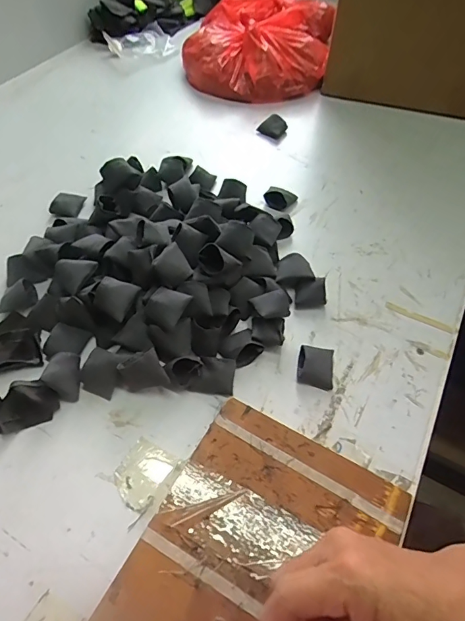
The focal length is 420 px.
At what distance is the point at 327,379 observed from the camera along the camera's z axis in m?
0.422

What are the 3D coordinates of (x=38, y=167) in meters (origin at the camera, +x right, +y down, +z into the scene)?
(-0.298, -0.220, 0.647)

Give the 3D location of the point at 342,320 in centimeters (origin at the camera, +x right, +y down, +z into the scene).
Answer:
(12.5, 1.1, 47.8)

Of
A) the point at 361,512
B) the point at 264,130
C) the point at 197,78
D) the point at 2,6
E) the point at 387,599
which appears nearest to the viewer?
the point at 387,599

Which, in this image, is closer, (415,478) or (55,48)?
(415,478)

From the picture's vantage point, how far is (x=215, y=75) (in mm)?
751

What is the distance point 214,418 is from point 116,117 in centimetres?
56.6

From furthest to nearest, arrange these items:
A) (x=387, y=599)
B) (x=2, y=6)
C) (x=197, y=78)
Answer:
1. (x=2, y=6)
2. (x=197, y=78)
3. (x=387, y=599)

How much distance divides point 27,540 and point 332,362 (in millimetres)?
316

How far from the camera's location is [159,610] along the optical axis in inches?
11.84

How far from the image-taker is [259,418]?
0.389 m

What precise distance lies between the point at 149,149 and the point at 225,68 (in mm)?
239

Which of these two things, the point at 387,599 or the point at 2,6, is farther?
the point at 2,6

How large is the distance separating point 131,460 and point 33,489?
3.27 inches

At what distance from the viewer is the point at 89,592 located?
1.032ft

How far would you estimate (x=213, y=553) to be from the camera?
1.056 feet

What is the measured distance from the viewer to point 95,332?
447 millimetres

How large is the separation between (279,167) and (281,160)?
0.012 metres

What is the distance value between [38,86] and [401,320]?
29.60 inches

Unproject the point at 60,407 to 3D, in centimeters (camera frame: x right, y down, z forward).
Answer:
(-16.4, 9.2, 40.2)

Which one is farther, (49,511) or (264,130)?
(264,130)

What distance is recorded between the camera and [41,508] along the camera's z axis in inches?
13.79

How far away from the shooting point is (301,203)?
23.62 inches
